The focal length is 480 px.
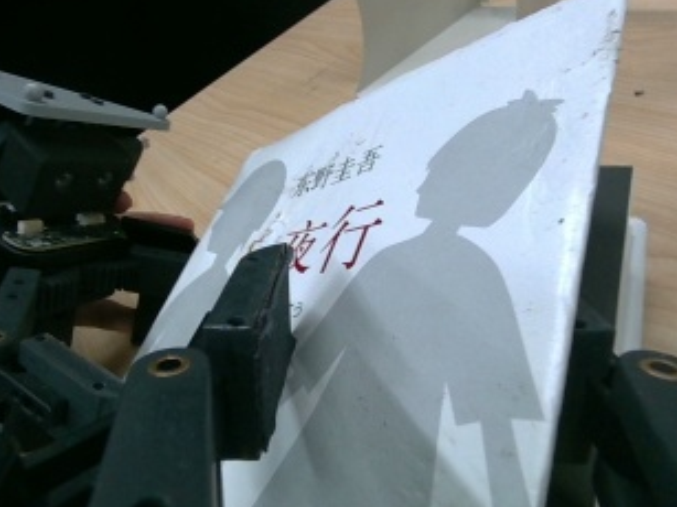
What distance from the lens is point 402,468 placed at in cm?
7.3

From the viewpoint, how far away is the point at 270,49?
521 millimetres

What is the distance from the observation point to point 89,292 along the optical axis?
19.6 cm

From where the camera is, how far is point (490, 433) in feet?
0.218

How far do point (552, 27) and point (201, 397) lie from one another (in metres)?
0.108

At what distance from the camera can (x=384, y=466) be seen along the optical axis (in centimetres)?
7.5

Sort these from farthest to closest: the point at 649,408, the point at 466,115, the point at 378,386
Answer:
the point at 466,115, the point at 378,386, the point at 649,408

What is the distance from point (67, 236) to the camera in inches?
7.56

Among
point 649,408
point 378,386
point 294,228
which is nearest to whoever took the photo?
point 649,408

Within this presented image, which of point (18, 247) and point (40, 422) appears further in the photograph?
point (18, 247)

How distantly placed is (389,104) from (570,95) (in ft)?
0.271

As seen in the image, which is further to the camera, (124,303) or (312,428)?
(124,303)

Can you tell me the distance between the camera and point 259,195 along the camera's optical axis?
0.659 ft

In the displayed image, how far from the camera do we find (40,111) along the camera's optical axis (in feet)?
0.547

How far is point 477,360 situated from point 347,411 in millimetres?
26

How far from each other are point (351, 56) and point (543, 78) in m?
0.349

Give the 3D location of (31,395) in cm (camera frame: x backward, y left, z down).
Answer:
(-13.1, 8.4, 3.9)

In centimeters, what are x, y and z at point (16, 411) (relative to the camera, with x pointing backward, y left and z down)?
(-13.7, 9.2, 4.5)

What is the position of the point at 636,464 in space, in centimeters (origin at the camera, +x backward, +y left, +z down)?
(-6.1, -3.8, 2.7)

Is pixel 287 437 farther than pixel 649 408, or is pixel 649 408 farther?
pixel 287 437

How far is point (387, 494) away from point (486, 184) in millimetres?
58

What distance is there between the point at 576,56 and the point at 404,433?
0.079 m

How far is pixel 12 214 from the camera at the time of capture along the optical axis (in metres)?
0.186
